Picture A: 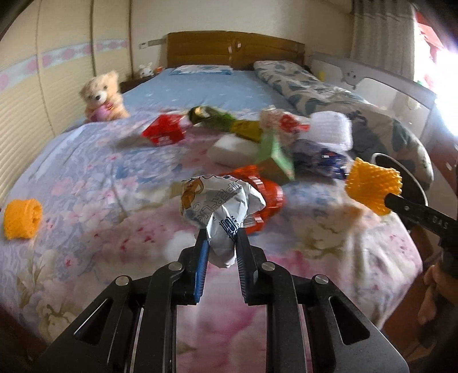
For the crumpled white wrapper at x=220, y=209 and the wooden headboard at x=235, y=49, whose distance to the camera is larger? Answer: wooden headboard
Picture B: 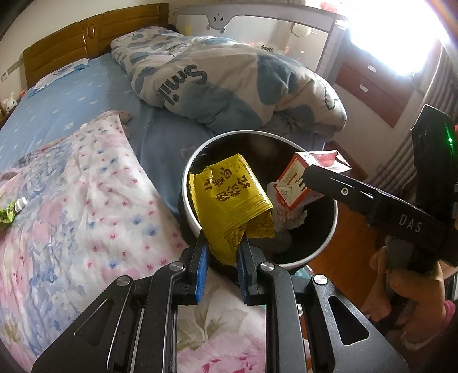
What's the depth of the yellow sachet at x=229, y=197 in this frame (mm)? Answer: 105
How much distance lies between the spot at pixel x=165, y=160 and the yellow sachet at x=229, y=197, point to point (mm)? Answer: 268
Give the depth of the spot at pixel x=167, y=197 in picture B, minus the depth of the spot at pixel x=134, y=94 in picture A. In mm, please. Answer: -643
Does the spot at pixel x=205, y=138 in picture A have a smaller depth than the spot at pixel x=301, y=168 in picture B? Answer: No.
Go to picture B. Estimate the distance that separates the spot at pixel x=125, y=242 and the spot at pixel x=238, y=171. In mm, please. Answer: 138
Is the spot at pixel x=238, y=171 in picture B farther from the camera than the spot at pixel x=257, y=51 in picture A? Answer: No.
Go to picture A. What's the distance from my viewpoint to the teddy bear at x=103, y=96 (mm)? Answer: 398
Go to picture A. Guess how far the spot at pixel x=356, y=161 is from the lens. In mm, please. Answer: 175
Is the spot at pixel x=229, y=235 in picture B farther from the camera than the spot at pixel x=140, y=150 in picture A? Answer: No.
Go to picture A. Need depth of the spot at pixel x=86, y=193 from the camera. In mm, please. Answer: 214
